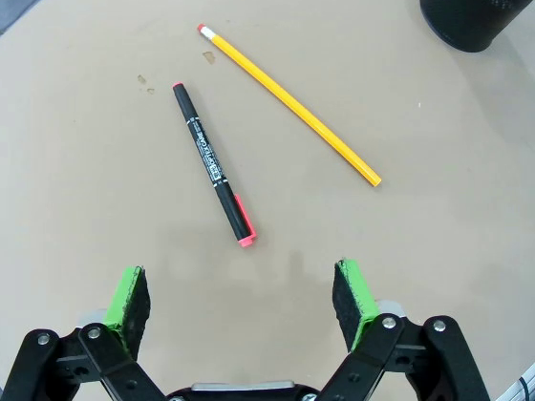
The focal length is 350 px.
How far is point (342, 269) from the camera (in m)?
0.130
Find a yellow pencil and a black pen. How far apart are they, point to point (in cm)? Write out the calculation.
Yellow pencil: pixel (291, 106), depth ~ 24.8 cm
Black pen: pixel (211, 163), depth ~ 24.8 cm
Offset in the image plane ~ 7.2 cm
Depth offset = 24.8 - 24.8 = 0.0 cm
Total distance = sqrt(offset in the image plane**2 + depth offset**2) = sqrt(7.2**2 + 0.0**2) = 7.2 cm
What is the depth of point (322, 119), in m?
0.249
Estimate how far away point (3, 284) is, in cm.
27.6
